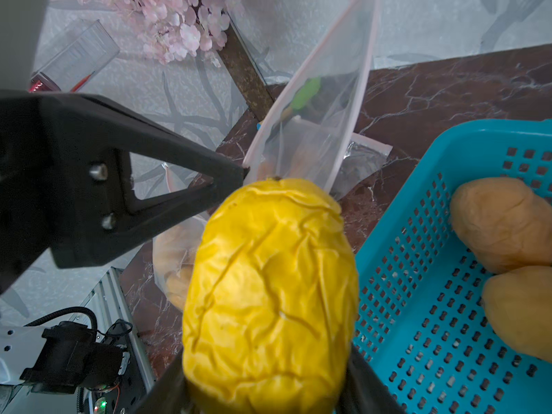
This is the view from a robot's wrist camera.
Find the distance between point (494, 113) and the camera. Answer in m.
0.332 m
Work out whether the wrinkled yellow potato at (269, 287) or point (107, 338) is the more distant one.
point (107, 338)
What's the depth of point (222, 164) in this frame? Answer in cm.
11.7 cm
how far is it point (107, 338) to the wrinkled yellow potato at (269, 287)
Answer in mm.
583 mm
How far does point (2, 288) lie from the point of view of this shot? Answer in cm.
7.5 cm
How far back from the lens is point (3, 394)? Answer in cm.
28.4 cm
